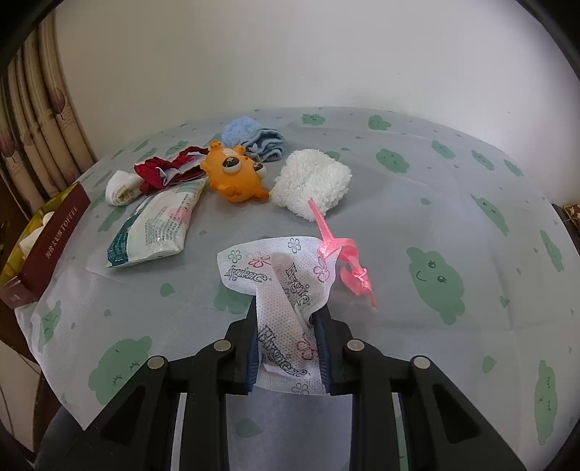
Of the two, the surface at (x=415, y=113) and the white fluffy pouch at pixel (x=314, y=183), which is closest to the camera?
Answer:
white fluffy pouch at pixel (x=314, y=183)
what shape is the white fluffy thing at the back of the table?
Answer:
roughly round
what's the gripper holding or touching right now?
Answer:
it's got a white cloth with a flower pattern between its black fingers.
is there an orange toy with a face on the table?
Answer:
yes, there is
